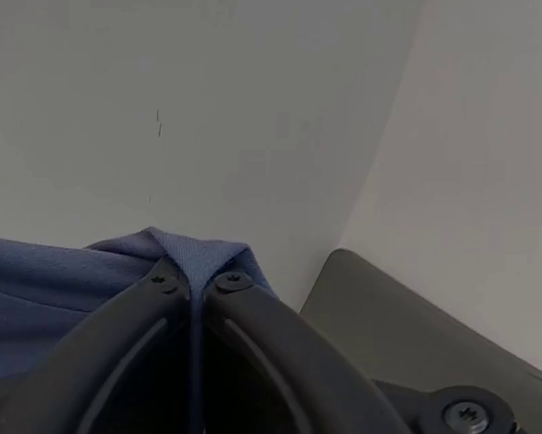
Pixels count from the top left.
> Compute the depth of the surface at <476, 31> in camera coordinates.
around 37.4 inches
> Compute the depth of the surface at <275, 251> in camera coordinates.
around 47.4 inches
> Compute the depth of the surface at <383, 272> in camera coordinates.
around 42.3 inches
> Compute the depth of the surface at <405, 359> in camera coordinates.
around 33.6 inches
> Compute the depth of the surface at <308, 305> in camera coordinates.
around 49.2 inches
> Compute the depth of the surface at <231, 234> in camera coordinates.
around 44.6 inches
